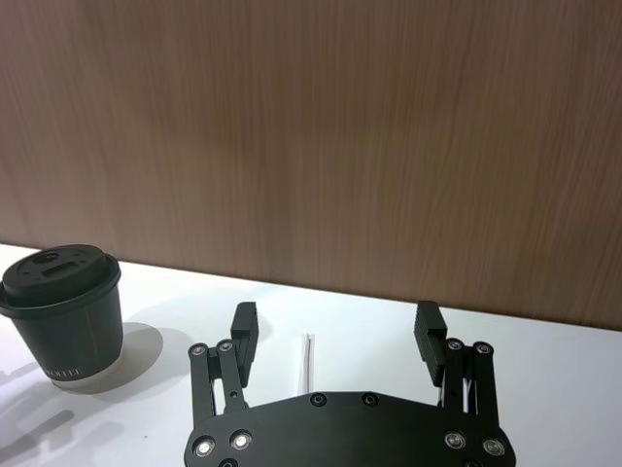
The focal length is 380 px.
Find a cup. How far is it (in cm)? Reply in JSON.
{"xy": [59, 292], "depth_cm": 28.1}
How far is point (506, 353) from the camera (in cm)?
37.0
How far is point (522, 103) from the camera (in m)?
0.332
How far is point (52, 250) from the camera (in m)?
0.331
